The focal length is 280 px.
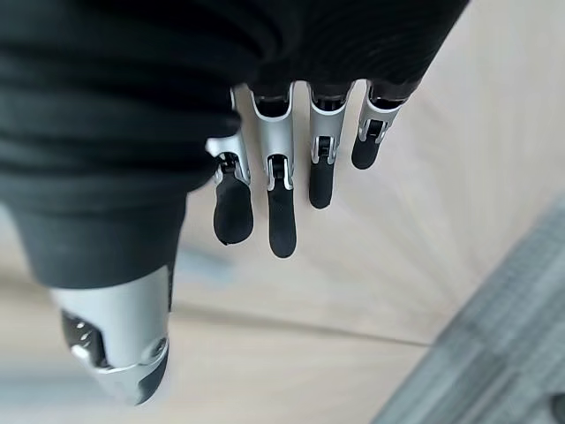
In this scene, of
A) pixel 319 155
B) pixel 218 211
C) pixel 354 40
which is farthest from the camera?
pixel 319 155

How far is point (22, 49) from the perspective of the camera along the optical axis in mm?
37

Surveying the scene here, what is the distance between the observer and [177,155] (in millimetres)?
53

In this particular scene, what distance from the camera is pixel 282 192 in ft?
0.53

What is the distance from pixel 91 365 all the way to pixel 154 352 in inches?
0.58

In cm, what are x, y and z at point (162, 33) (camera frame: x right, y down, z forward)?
(-1.6, -2.9, 4.3)

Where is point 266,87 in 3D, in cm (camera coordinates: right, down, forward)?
(-0.1, -4.8, 9.8)

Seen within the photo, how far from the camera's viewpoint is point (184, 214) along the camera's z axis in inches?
2.52

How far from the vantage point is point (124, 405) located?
0.20 metres

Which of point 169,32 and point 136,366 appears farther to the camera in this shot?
point 136,366

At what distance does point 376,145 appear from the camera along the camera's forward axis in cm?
16.7

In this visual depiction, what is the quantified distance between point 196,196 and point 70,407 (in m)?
0.16

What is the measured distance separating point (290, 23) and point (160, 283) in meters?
0.06

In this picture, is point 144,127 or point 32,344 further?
point 32,344

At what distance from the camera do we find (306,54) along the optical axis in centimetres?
6.6

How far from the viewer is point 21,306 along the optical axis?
13.3 cm

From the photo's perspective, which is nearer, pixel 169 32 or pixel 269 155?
pixel 169 32

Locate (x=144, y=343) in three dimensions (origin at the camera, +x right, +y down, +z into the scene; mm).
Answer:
(-32, 30, 70)

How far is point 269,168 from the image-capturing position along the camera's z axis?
15.1 cm

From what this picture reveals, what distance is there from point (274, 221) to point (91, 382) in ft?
0.51

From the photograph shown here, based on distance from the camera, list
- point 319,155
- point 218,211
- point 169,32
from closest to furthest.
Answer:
1. point 169,32
2. point 218,211
3. point 319,155

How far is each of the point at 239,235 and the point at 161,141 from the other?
100mm
